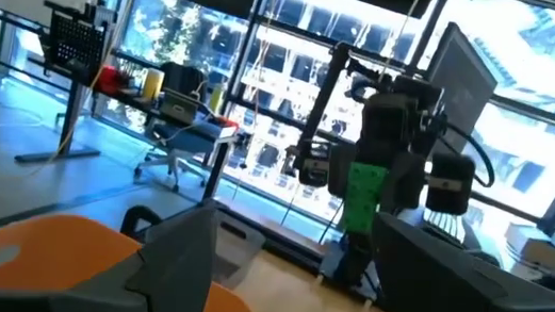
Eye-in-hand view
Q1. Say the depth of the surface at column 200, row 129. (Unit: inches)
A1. 82.5 inches.

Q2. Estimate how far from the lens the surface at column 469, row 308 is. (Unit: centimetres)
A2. 6.2 centimetres.

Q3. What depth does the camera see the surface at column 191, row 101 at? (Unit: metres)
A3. 2.144 metres.

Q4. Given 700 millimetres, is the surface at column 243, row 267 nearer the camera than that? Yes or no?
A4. Yes.

